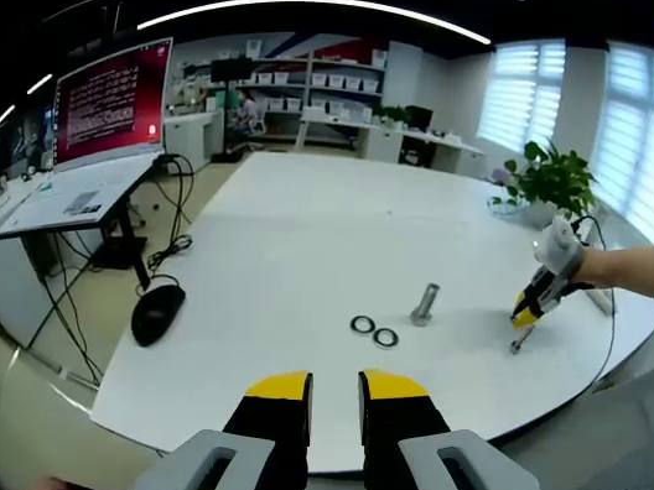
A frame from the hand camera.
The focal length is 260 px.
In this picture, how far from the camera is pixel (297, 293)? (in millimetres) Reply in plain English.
The range from the camera to pixel (297, 293) is 405 mm.

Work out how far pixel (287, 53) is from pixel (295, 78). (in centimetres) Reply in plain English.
The distance of pixel (287, 53) from pixel (295, 78) is about 60.9 cm.

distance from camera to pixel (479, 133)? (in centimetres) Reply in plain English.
The camera is separated from pixel (479, 133) by 334.7 cm.

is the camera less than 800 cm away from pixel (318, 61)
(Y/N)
Y.

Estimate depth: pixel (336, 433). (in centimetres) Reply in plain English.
From the lens, pixel (336, 433) is about 22.3 cm away.

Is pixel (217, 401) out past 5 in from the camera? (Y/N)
Y.

